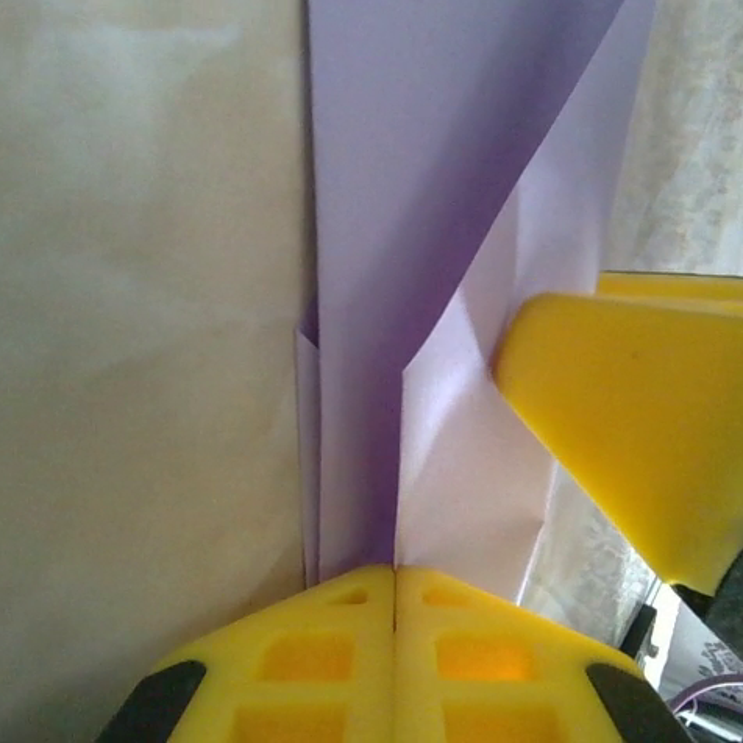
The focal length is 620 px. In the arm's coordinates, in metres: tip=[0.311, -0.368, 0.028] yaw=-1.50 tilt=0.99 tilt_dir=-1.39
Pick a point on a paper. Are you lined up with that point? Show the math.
Paper: at (478, 473)
Going straight down, the gripper lands at: (341, 572)
Error right in the picture: about 0.018 m
Error up in the picture: about 0.015 m
Picture right, in the arm's axes = (cos(yaw), sin(yaw)) = (cos(-1.50), sin(-1.50)) = (0.071, -0.997)
Picture up, in the arm's axes = (-sin(yaw), cos(yaw)) = (0.997, 0.071)
Move = error right * picture right + error up * picture up = 0.018 * (0.071, -0.997) + 0.015 * (0.997, 0.071) = (0.016, -0.017) m
Target = tip + move = (0.311, -0.368) + (0.016, -0.017) = (0.327, -0.385) m
Length of the move = sqrt(0.016^2 + (-0.017)^2) = 0.023 m
Lined up (within 0.02 m)? 0.023 >= 0.02, so no
